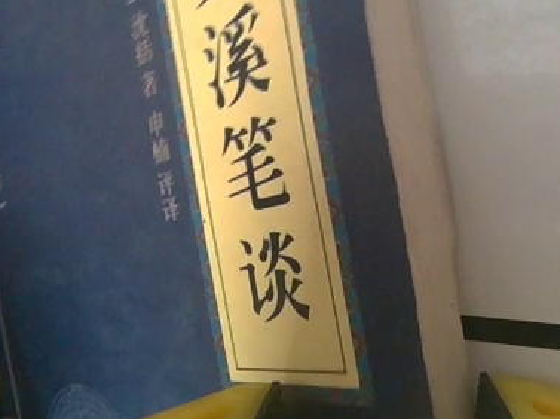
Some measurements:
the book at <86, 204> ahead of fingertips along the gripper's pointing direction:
4.2 cm
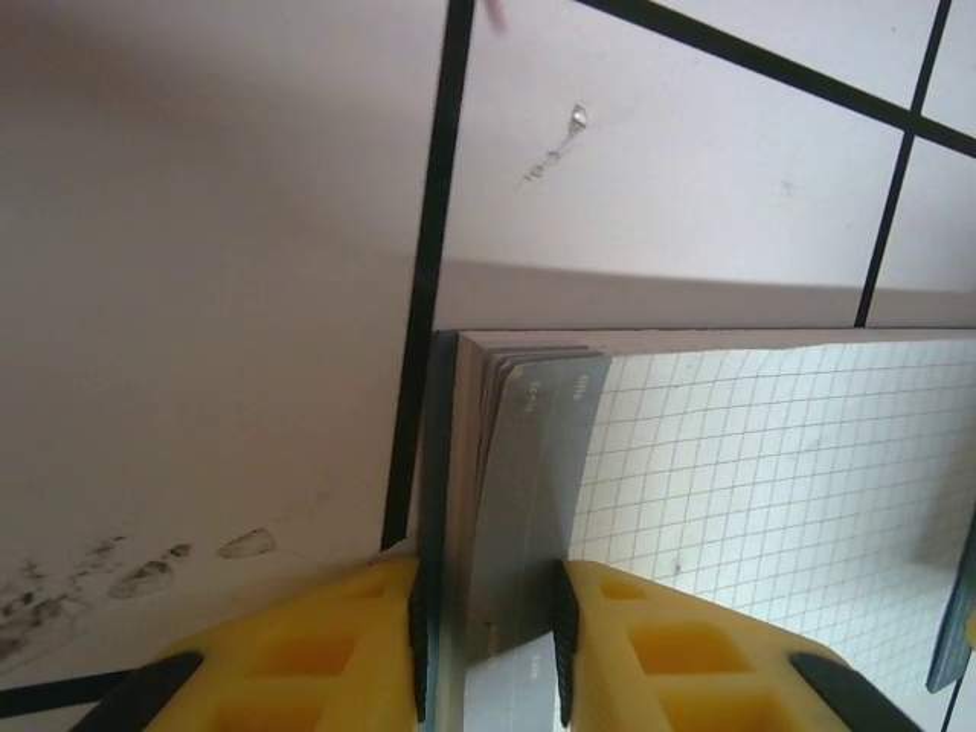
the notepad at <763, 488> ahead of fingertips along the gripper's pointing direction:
2.4 cm
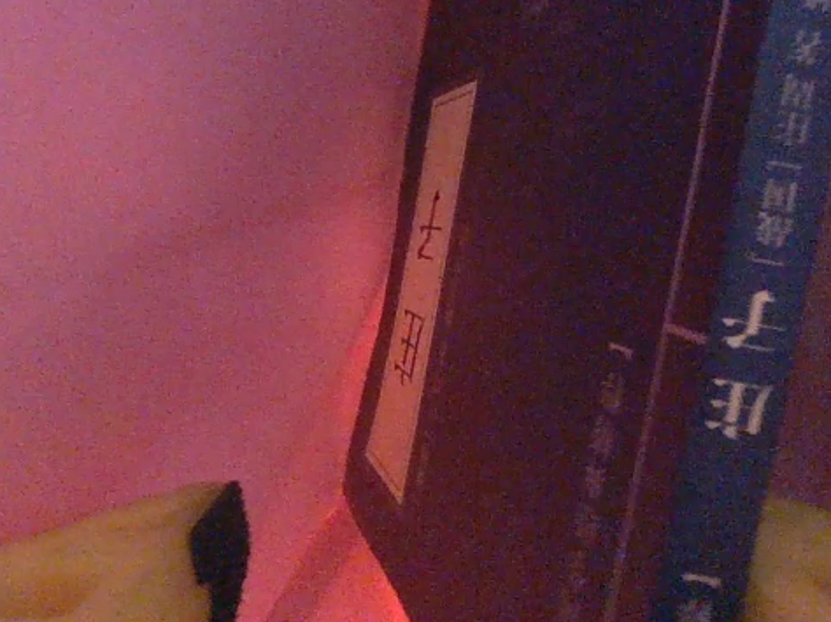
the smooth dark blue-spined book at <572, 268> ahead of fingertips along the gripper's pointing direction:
1.0 cm
